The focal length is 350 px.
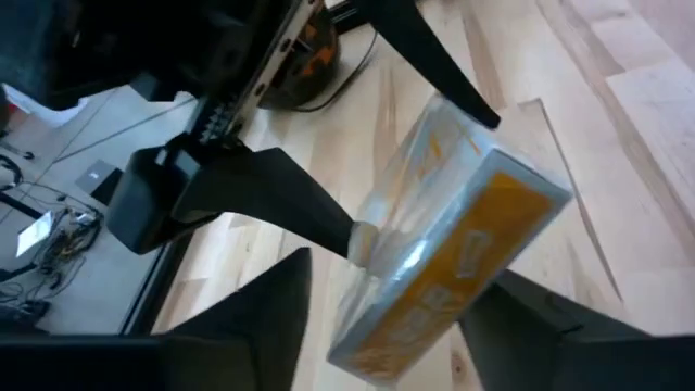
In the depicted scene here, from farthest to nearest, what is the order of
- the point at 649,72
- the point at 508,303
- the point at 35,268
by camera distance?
the point at 35,268
the point at 649,72
the point at 508,303

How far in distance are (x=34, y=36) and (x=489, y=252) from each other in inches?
4.44

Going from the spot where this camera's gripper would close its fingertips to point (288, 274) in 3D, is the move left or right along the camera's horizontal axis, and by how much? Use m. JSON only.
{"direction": "left", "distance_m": 0.025}

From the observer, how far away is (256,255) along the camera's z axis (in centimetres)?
31.8

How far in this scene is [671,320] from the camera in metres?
0.161

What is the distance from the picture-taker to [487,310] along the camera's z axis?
8.0cm

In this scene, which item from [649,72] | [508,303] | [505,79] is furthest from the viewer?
[505,79]

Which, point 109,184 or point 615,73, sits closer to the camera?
point 615,73

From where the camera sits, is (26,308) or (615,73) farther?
(26,308)

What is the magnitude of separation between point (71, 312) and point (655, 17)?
2.687 m

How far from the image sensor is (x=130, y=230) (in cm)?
13.4

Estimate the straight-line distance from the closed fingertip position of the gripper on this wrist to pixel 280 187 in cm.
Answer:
5.2

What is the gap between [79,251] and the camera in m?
2.444

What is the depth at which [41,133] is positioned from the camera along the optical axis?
175.65 inches

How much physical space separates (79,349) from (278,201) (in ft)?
0.326

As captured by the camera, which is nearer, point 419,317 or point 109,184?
point 419,317

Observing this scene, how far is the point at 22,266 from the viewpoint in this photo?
2409 millimetres

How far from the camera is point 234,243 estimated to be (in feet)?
1.131

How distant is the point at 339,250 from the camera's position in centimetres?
13.6

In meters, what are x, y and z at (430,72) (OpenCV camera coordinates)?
(0.024, -0.039, 0.108)

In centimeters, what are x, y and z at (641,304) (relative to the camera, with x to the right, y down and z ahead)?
(14.1, 5.2, 16.9)

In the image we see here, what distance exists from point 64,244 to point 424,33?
3.204 m

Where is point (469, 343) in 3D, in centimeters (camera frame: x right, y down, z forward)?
(3.1, 3.8, 9.1)

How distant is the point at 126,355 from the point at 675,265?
0.230 m

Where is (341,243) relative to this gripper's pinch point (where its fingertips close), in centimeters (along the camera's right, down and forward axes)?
(-1.4, -0.2, 2.5)

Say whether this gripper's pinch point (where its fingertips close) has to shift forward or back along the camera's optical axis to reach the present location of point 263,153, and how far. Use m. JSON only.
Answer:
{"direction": "forward", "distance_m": 0.046}

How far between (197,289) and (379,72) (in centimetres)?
30.6
